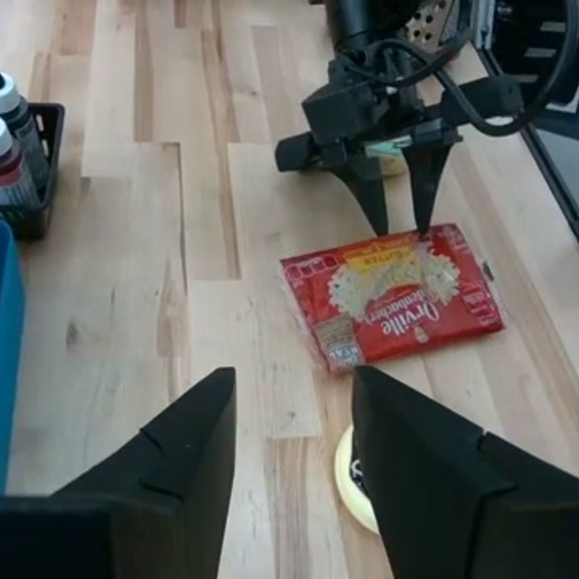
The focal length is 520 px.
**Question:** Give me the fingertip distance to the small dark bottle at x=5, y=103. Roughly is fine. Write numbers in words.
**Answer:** fourteen inches

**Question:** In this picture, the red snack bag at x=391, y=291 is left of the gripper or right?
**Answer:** right

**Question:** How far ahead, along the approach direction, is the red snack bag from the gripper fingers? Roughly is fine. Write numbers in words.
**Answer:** eleven inches

